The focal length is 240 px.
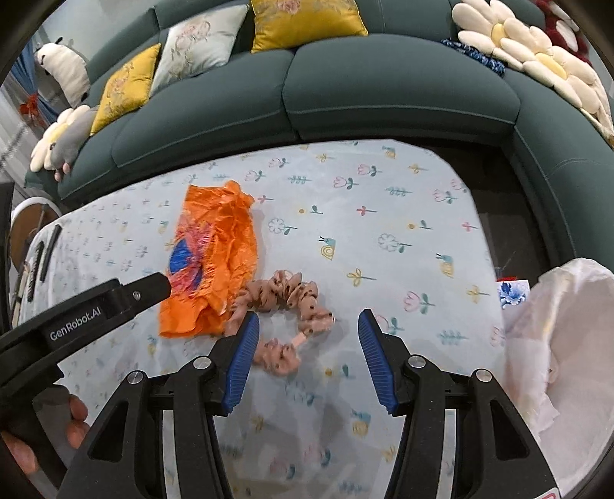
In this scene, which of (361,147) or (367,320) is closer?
(367,320)

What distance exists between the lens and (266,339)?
0.17 metres

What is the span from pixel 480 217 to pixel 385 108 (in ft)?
1.55

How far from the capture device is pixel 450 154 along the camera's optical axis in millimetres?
753

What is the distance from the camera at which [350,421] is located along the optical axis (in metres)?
0.13

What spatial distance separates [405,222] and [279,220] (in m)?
0.11

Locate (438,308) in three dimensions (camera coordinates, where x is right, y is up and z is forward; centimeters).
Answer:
(9.5, -3.7, 15.4)

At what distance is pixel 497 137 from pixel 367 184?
2.141 ft

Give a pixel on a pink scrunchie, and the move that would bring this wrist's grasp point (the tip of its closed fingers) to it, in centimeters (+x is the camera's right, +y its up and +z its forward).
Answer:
(291,303), offset (-1.3, 0.5, 3.6)

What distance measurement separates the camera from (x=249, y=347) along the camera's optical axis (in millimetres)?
103

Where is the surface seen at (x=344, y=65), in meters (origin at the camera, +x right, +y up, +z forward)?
(0.093, 0.492, 0.457)

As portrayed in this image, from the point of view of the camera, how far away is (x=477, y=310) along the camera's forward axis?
14.5 centimetres

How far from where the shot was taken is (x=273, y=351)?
150 millimetres

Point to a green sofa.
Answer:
(383, 88)

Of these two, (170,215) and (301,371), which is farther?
(170,215)

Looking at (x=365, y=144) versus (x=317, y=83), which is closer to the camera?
(x=365, y=144)

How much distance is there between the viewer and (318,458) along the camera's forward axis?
0.404 ft

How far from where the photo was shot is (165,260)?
0.22 m

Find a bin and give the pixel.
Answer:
(567,345)

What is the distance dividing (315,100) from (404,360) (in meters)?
0.59
